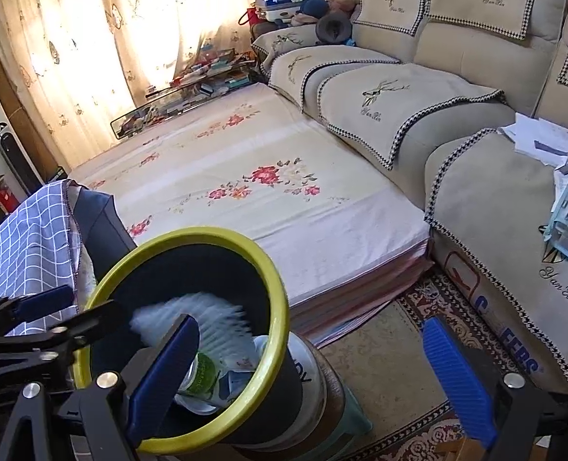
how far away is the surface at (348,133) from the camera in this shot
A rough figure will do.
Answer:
The distance between the lens and the surface at (348,133) is 108 centimetres.
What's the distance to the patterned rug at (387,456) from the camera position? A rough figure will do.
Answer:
The patterned rug at (387,456) has a depth from the camera of 59 centimetres.
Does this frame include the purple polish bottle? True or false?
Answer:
false
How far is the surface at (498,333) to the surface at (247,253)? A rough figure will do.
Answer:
As the crow flies, the surface at (498,333) to the surface at (247,253) is 78 centimetres.
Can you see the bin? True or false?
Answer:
true
